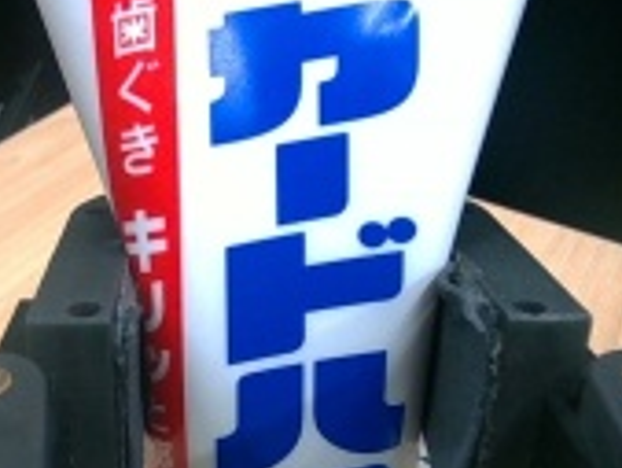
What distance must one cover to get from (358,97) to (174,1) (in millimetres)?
21

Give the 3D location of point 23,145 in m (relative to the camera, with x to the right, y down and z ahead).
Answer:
(-0.174, -0.054, 0.467)

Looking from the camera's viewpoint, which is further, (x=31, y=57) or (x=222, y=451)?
(x=31, y=57)

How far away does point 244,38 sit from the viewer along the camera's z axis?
78 millimetres

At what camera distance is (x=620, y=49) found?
0.553m

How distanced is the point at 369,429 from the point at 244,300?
0.88 inches

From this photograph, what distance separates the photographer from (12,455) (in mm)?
62

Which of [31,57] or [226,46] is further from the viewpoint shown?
[31,57]

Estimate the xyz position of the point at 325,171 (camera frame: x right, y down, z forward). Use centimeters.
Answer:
(0.1, -0.6, 8.4)

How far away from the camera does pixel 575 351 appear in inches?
3.23

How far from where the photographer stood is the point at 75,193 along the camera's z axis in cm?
42.8

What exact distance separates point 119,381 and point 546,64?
0.543 meters

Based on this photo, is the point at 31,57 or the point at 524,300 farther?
the point at 31,57

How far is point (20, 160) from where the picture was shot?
45.1cm

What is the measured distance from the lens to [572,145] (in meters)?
0.594

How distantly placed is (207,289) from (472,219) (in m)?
0.037

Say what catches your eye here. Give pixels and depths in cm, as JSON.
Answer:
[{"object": "white toothpaste tube", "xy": [303, 193], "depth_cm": 8.4}]

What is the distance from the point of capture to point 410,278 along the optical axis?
3.54 inches
